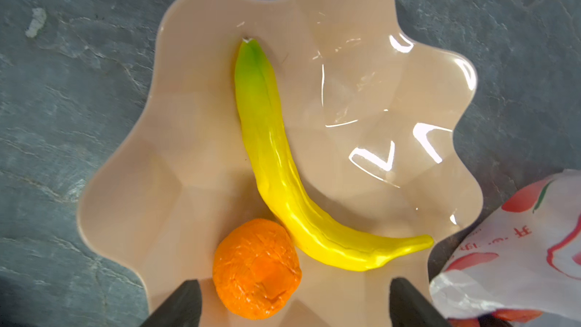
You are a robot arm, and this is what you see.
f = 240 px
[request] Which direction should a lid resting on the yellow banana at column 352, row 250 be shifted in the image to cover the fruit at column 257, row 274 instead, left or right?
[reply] left
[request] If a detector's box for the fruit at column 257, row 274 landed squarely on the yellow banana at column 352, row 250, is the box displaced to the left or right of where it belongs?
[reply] right
